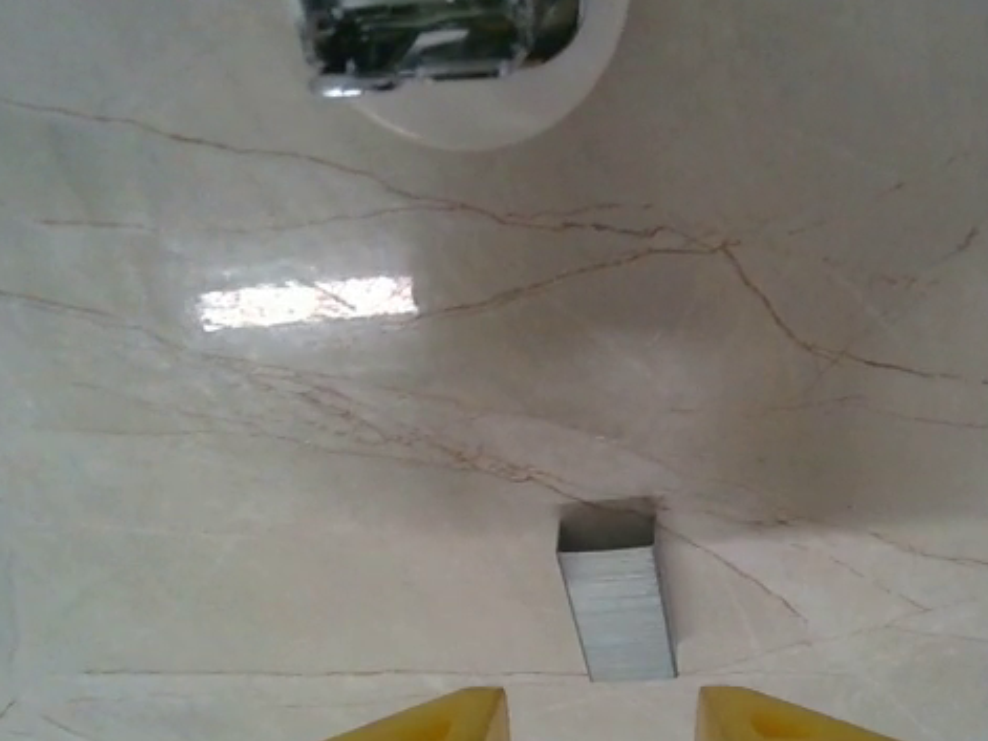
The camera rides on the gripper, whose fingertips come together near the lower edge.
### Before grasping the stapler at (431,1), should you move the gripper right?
no

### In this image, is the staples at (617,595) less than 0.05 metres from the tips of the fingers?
yes

